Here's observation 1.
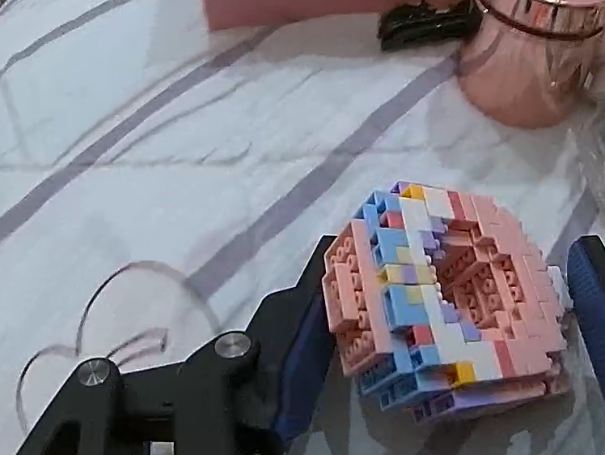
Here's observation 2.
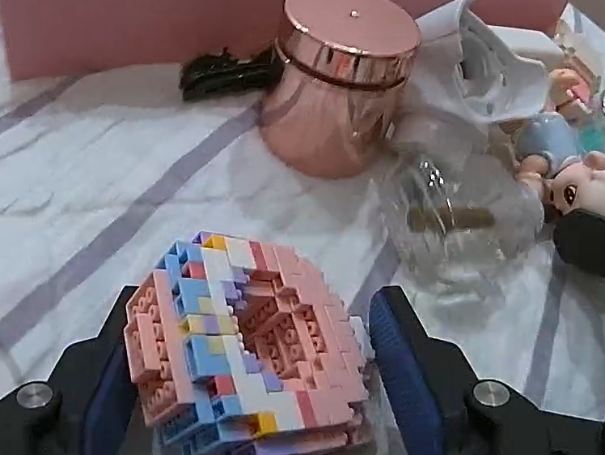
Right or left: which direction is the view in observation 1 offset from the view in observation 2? Left.
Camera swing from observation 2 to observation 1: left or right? Left.
